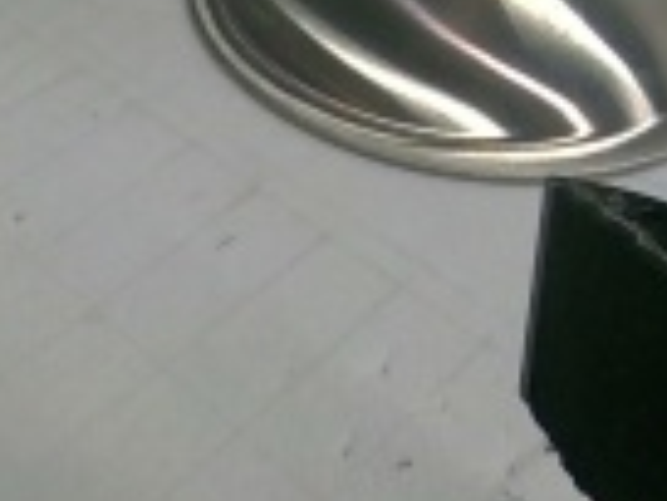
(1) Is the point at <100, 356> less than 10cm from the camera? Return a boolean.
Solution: false
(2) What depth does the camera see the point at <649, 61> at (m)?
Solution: 0.268m
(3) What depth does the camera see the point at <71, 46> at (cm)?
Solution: 26.1cm
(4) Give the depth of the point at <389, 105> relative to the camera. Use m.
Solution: 0.251m
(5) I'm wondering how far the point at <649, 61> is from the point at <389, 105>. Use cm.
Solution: 6.4cm
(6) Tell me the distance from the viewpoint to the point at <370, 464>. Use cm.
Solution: 19.3cm
